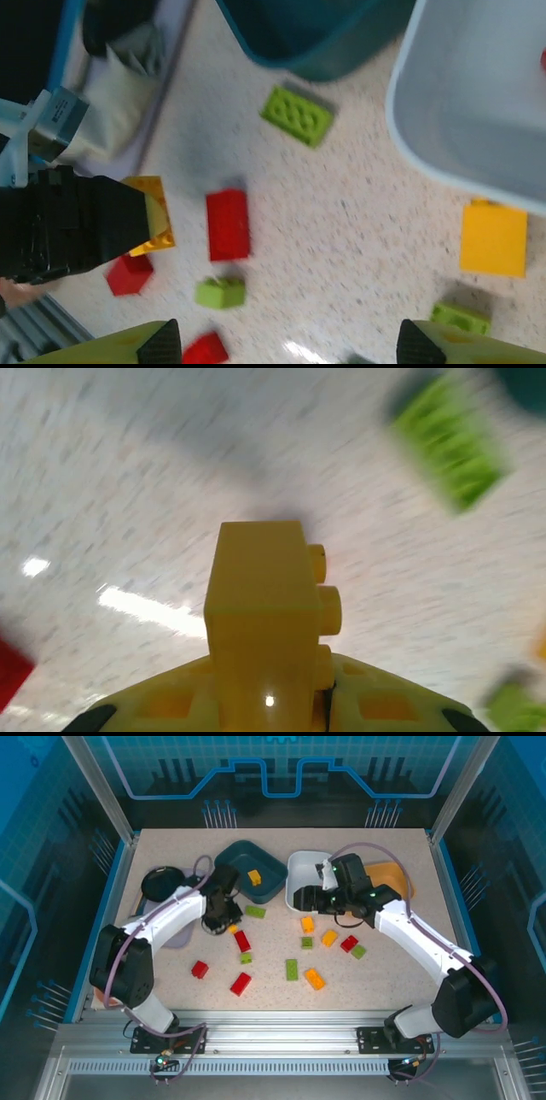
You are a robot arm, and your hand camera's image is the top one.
<question>Would the hand remain short of the white tray at pixel (x=486, y=90) following a 10 cm forward move along its axis? Format: JSON</question>
<answer>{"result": true}</answer>
<question>Relative to the hand, does the white tray at pixel (x=486, y=90) fall on the left or right? Format: JSON</question>
<answer>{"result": "right"}</answer>
